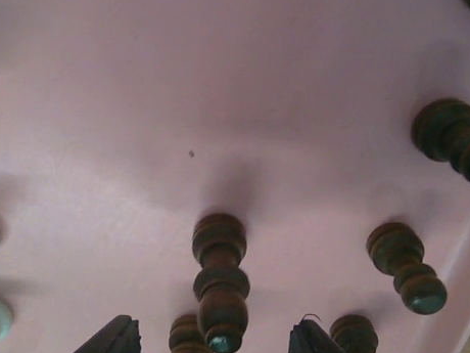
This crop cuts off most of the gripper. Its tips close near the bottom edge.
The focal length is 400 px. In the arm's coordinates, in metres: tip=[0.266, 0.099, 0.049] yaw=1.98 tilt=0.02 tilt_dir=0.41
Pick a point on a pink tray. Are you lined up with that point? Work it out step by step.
Pink tray: pixel (167, 91)
Going straight down, the gripper lands at: (218, 341)
Gap right in the picture ≈ -0.014 m
Gap up in the picture ≈ 0.052 m
Picture right, in the arm's axes = (cos(yaw), sin(yaw)) = (cos(1.98), sin(1.98)) = (-0.398, 0.917)
Picture up, in the arm's axes = (-sin(yaw), cos(yaw)) = (-0.917, -0.398)
Move = gap right × picture right + gap up × picture up = -0.014 × (-0.398, 0.917) + 0.052 × (-0.917, -0.398) = (-0.042, -0.034) m
New position = tip + move = (0.266, 0.099) + (-0.042, -0.034) = (0.224, 0.065) m
Distance to move = √((-0.042)² + (-0.034)²) = 0.054 m
Lined up (within 0.02 m)? 0.054 ≥ 0.02, so no
